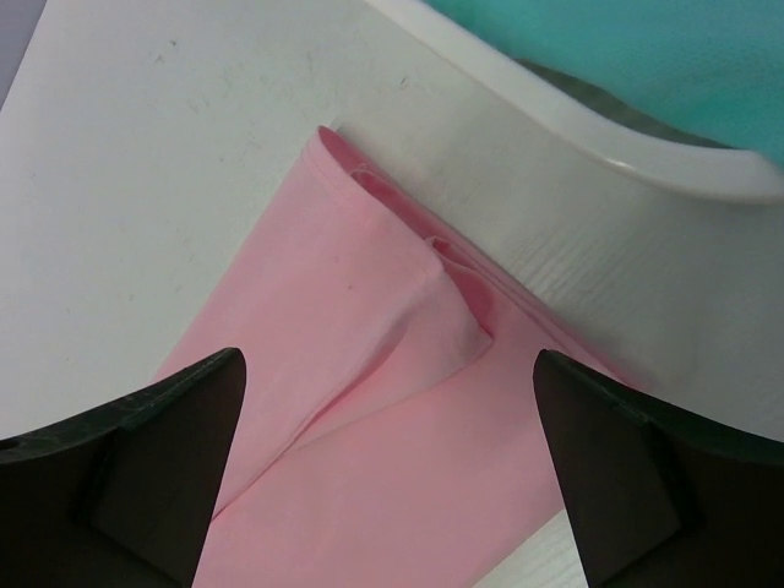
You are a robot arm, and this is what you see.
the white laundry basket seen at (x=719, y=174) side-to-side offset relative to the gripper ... 7.7 cm to the right
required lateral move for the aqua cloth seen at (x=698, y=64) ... Right
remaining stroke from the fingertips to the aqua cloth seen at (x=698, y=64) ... 3.4 cm
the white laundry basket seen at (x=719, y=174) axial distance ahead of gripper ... 0.7 cm
